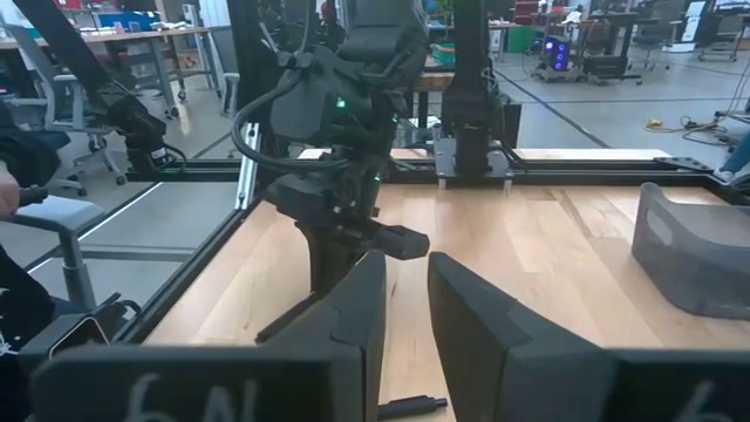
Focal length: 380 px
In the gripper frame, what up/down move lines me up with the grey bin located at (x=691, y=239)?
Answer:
9.0cm down
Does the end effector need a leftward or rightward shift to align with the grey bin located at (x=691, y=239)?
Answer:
right
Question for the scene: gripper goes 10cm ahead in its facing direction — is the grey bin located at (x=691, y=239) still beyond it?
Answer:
yes
